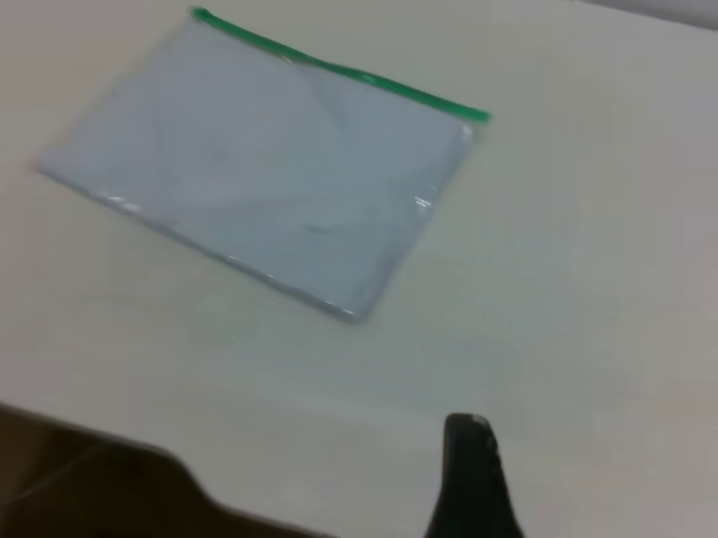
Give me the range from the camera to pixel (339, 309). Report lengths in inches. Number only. 20.4
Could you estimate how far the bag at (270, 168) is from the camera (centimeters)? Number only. 58.6
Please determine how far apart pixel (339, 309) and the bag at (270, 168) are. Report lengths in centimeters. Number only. 14.9
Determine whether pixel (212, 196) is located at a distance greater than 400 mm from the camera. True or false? true
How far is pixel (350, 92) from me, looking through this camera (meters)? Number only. 0.635
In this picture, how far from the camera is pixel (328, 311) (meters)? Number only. 0.517
